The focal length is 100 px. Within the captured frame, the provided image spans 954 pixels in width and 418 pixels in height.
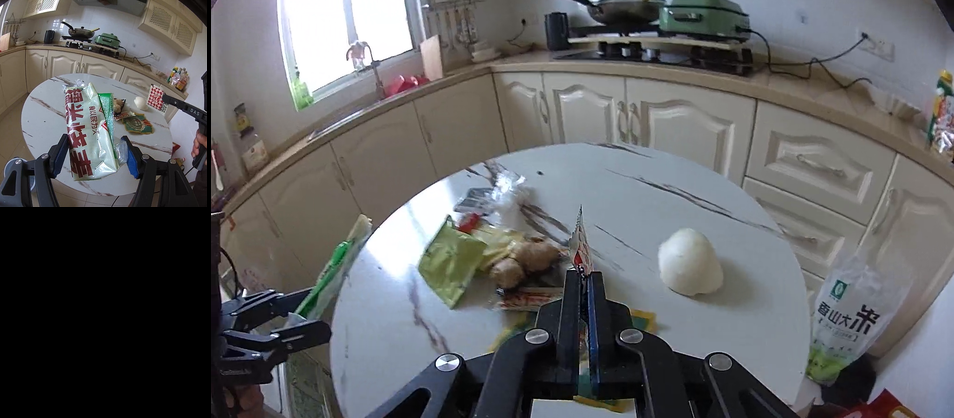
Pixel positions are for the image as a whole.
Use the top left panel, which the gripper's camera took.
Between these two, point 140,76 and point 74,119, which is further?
point 140,76

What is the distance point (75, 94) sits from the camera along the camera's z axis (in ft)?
0.43

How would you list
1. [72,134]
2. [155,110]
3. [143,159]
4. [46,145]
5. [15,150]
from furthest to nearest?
[15,150] > [155,110] > [46,145] > [72,134] > [143,159]

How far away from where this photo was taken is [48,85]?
0.37 m

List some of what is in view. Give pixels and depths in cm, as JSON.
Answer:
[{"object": "checkered sachet", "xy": [156, 99], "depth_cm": 24.6}, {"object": "long bag", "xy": [88, 127], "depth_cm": 10.5}]

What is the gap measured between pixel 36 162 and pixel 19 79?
137.3 centimetres

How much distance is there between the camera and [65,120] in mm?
253

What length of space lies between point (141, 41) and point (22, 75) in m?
1.64

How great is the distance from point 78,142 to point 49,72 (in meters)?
1.12

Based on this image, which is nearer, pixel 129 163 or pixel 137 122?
pixel 129 163

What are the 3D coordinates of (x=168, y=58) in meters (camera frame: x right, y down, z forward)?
(0.979, -0.687, 1.160)

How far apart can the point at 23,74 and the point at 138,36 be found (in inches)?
63.33

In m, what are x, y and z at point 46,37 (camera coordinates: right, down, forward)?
(-0.813, -1.013, 1.082)

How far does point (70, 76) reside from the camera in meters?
0.49

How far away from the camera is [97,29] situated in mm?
845

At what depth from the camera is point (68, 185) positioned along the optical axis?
13.0 centimetres

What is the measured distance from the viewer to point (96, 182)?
5.88 inches

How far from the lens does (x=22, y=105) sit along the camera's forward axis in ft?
3.37
